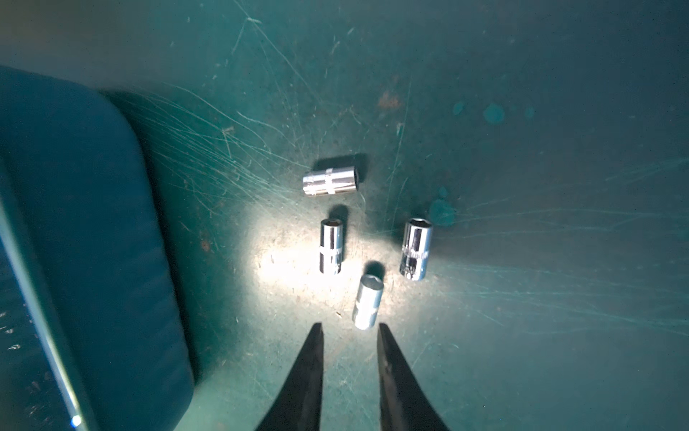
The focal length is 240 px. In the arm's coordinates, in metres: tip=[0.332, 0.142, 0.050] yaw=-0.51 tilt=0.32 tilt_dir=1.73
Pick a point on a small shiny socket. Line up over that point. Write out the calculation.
Small shiny socket: at (369, 293)
Going straight down, the gripper lands at: (356, 300)
Error right in the image ≈ 0.006 m
Error up in the image ≈ 0.005 m
Image right, in the arm's axes = (cos(yaw), sin(yaw)) = (cos(-0.51), sin(-0.51)) = (0.873, -0.488)
Image up, in the arm's axes = (-sin(yaw), cos(yaw)) = (0.488, 0.873)
Move = error right · image right + error up · image up = 0.006 · (0.873, -0.488) + 0.005 · (0.488, 0.873) = (0.008, 0.001) m
Goal = tip + move = (0.332, 0.142) + (0.008, 0.001) = (0.340, 0.143) m
Length of the move = √(0.008² + 0.001²) = 0.008 m
Lined up to begin with (within 0.02 m)? 0.008 < 0.02, so yes
